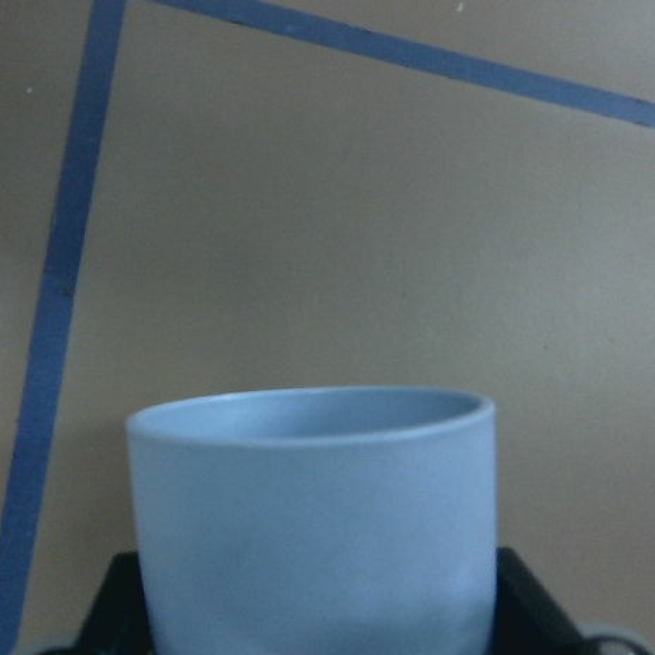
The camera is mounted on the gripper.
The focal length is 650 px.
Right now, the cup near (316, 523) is 4.9 centimeters from the gripper tips.
